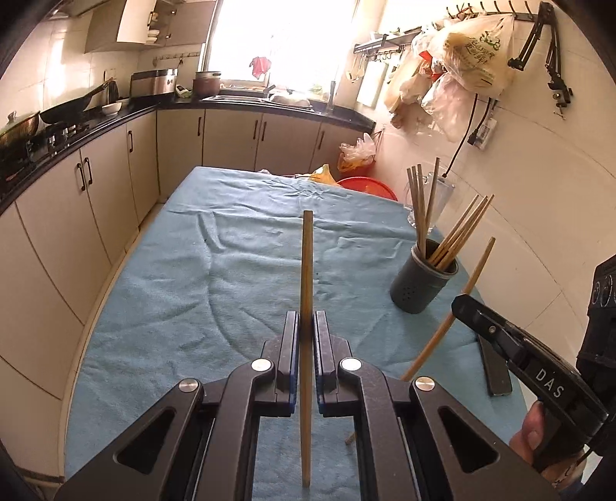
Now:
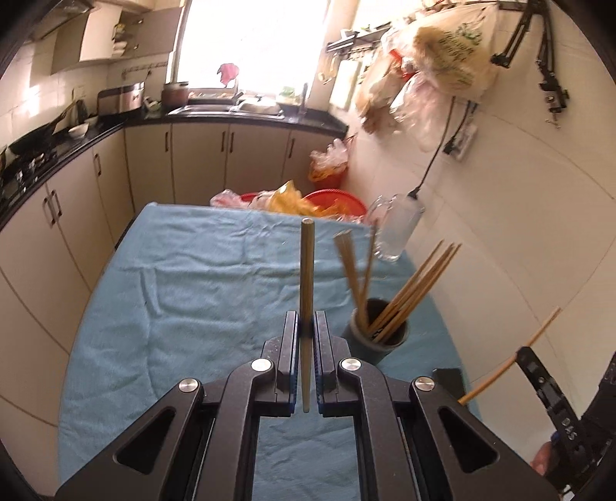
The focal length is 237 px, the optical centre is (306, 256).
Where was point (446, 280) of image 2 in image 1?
[472, 256]
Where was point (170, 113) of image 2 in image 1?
[203, 99]
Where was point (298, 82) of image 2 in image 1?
[326, 81]
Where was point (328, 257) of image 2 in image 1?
[376, 221]
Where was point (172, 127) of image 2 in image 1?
[206, 112]
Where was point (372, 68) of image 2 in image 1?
[400, 68]
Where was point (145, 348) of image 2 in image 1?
[206, 278]
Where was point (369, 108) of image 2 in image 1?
[399, 104]
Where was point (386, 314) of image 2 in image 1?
[439, 251]
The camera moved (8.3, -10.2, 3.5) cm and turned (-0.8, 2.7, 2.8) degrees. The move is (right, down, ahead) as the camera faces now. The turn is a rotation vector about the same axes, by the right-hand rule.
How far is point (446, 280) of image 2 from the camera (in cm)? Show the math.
In image 1: (472, 256)
Lens distortion: too large to triangulate
Depth by eye ≈ 58.5 cm
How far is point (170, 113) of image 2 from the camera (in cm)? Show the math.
In image 1: (203, 99)
Lens distortion: too large to triangulate
Depth by eye ≈ 113.2 cm
